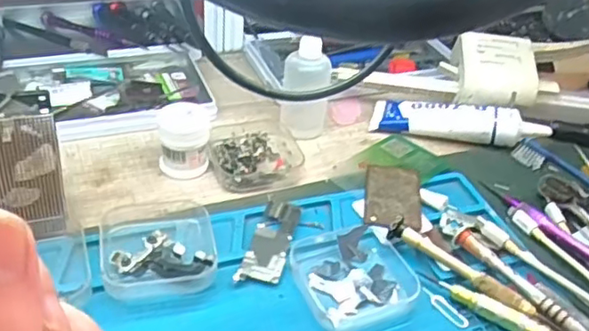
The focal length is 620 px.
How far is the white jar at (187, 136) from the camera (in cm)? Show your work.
Edge pixels: (183, 101), (183, 180)
Real size ≈ 5.4 cm
Size in the image = 180 - 101 = 79 px
Depth = focal length · real size / size in the image = 620 · 5.4 / 79 = 42.4 cm
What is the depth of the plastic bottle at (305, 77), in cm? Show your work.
Edge pixels: (313, 36), (299, 139)
Real size ≈ 8.0 cm
Size in the image = √((313 - 299)² + (139 - 36)²) = 104 px
Depth = focal length · real size / size in the image = 620 · 8.0 / 104 = 47.7 cm
